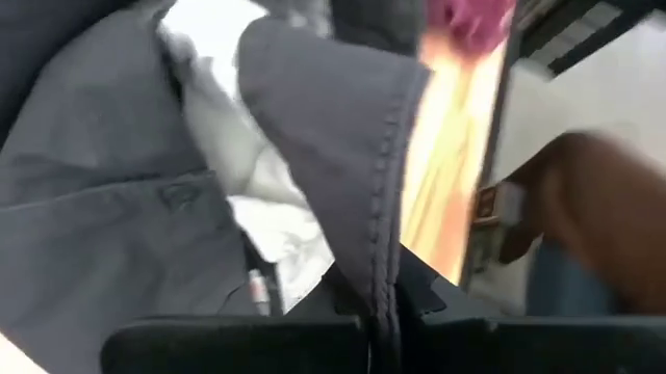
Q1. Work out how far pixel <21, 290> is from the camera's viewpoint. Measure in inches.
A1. Looks like 9.4 in.

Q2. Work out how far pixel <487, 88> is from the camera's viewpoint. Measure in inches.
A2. Looks like 18.4 in.

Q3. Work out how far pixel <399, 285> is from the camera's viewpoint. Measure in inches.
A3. Looks like 2.8 in.

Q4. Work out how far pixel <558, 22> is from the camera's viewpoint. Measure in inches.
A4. Looks like 23.5 in.

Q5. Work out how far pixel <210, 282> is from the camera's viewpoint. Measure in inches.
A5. Looks like 11.4 in.

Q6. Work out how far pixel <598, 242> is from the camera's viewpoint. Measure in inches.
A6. Looks like 24.9 in.

